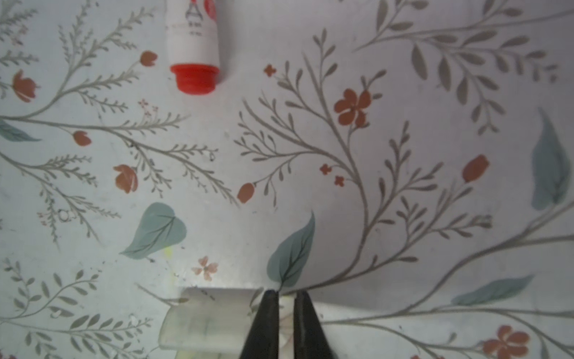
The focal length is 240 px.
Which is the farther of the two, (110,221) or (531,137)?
(110,221)

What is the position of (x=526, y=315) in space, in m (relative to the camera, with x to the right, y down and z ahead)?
(0.092, 0.048, 0.095)

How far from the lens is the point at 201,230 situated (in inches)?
4.09

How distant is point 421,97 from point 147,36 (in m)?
0.103

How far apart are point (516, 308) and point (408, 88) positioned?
0.089m

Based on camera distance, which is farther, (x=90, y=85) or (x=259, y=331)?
(x=90, y=85)

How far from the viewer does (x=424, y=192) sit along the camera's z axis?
0.089 m

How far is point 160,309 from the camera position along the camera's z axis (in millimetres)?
115

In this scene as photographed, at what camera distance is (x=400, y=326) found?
0.335ft

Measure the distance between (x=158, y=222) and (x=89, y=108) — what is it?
0.052 m

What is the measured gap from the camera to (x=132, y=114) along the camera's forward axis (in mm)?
97

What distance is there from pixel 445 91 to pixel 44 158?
0.540 feet

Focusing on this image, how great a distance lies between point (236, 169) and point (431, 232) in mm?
78

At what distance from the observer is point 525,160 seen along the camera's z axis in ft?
0.272

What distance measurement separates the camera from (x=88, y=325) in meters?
0.123

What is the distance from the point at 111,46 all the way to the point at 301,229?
101 millimetres

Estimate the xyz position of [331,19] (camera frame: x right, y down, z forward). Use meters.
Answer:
(0.015, -0.052, 0.081)

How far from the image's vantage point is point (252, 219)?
0.329 feet

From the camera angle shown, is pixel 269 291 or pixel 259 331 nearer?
pixel 259 331

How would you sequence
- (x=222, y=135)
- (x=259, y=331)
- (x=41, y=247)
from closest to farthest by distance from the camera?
(x=259, y=331)
(x=222, y=135)
(x=41, y=247)

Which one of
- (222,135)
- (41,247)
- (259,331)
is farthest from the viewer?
(41,247)

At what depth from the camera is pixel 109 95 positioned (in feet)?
0.315

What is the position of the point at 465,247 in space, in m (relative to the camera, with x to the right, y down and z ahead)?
(0.067, 0.024, 0.092)
